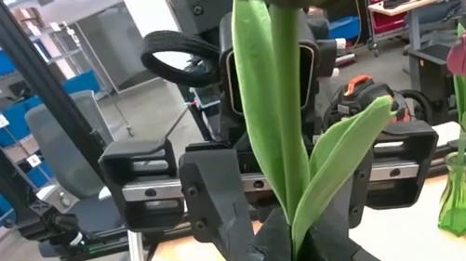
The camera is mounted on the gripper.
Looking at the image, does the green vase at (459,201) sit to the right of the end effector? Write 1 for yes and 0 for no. 1
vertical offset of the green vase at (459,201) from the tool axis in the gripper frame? down: 14.7cm
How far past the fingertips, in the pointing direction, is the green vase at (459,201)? 30.7cm
